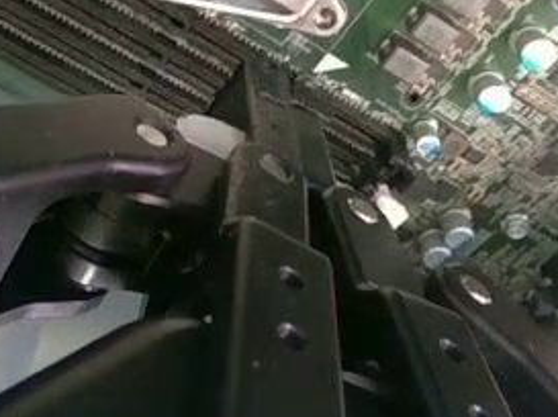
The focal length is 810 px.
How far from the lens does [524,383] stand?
107 mm

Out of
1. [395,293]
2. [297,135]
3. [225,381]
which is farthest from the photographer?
[297,135]

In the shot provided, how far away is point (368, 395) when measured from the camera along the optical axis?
0.093 m

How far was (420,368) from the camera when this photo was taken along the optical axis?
0.090 m

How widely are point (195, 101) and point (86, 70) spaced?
2.9 cm

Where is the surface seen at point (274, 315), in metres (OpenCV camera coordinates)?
(-0.001, 0.011, 0.085)

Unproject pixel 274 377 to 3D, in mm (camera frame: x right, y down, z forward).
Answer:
(0, 16, 77)

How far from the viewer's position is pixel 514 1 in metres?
0.192

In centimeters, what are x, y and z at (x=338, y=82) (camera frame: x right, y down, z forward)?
(1.5, -3.2, 20.7)

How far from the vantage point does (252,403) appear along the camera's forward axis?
72mm

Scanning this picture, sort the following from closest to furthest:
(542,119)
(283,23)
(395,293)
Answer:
1. (395,293)
2. (283,23)
3. (542,119)

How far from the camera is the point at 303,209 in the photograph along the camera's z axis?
0.115 meters

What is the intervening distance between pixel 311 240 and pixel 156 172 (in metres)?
0.028

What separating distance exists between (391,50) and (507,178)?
0.055 m

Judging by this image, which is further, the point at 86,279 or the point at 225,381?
the point at 86,279

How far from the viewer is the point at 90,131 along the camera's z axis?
0.102 meters

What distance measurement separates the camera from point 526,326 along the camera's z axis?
120mm

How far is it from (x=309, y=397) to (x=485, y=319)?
0.146 feet

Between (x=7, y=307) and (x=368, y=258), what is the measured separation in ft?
0.159

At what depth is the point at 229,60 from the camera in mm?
198

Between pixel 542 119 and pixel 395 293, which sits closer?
pixel 395 293

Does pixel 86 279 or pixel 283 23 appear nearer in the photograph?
pixel 86 279
